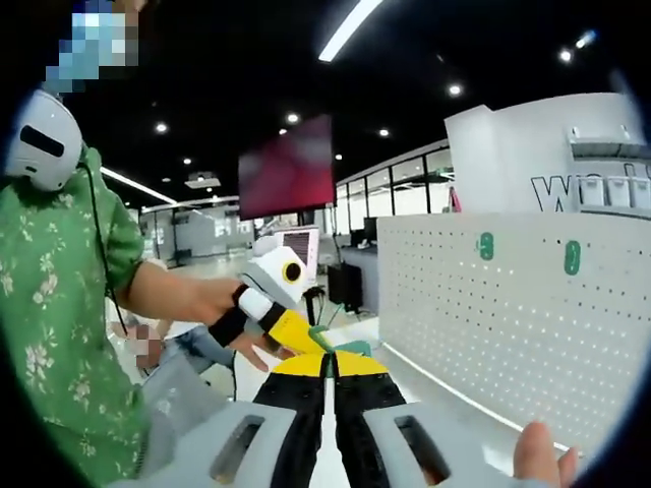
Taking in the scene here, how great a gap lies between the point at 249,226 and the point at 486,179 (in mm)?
5171

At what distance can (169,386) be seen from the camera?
21.6 centimetres

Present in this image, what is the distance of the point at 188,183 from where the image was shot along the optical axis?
13.566 ft

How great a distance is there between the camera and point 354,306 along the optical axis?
2.708 m

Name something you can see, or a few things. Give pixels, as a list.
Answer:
- green patterned shirt [61,305]
- white pegboard [509,326]
- small green hook assembly [356,347]

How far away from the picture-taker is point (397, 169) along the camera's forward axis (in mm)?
4312

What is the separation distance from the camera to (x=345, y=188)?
590.3 centimetres

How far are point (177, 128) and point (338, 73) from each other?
237.3 cm

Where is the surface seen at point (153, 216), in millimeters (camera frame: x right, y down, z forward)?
(-4837, -981, 4385)

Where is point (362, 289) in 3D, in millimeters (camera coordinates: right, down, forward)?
(428, 481, 2698)

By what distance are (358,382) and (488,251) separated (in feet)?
1.042

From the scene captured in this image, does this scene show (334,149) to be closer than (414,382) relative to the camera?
No

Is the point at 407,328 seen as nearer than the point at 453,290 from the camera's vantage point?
No

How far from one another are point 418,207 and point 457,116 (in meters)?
2.091

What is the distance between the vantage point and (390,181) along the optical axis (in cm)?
454.1

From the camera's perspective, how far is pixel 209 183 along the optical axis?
14.443 ft

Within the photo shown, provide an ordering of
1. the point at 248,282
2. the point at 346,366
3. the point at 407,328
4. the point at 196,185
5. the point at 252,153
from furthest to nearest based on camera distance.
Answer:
the point at 196,185 → the point at 252,153 → the point at 407,328 → the point at 248,282 → the point at 346,366

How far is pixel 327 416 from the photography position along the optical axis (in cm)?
33.0
